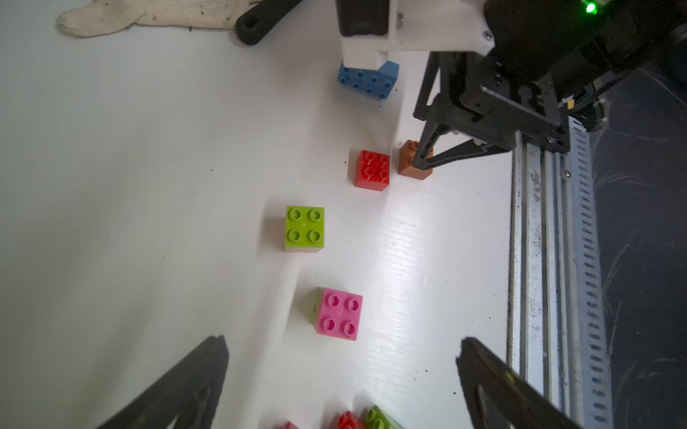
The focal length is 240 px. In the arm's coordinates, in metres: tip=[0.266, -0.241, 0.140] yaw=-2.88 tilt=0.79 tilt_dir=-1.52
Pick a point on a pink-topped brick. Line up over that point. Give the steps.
Pink-topped brick: at (337, 320)
Where the gripper would land: (317, 322)
Offset right in the image ≈ 0.016 m
Offset up in the image ≈ 0.001 m
Image right, in the arm's axes = (cos(yaw), sin(yaw)) = (cos(-2.88), sin(-2.88)) = (-0.966, -0.259)
Image up, in the arm's axes = (-sin(yaw), cos(yaw)) = (0.259, -0.966)
Move = offset right × image right + offset up × image up = 0.016 × (-0.966, -0.259) + 0.001 × (0.259, -0.966) = (-0.015, -0.005) m
Target = tip + move = (0.266, -0.241) + (-0.015, -0.005) = (0.251, -0.246) m
Distance to move = √((-0.015)² + (-0.005)²) = 0.016 m
Lined up before the move (within 0.02 m)? 0.016 < 0.02, so yes
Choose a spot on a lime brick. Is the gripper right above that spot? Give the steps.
Lime brick: at (304, 238)
Where the gripper would land: (317, 322)
Offset right in the image ≈ -0.012 m
Offset up in the image ≈ 0.059 m
Image right, in the arm's axes = (cos(yaw), sin(yaw)) = (cos(-2.88), sin(-2.88)) = (-0.966, -0.259)
Image up, in the arm's axes = (-sin(yaw), cos(yaw)) = (0.259, -0.966)
Move = offset right × image right + offset up × image up = -0.012 × (-0.966, -0.259) + 0.059 × (0.259, -0.966) = (0.027, -0.054) m
Target = tip + move = (0.266, -0.241) + (0.027, -0.054) = (0.293, -0.295) m
Distance to move = √(0.027² + (-0.054)²) = 0.060 m
Lined up (within 0.02 m)? 0.060 ≥ 0.02, so no
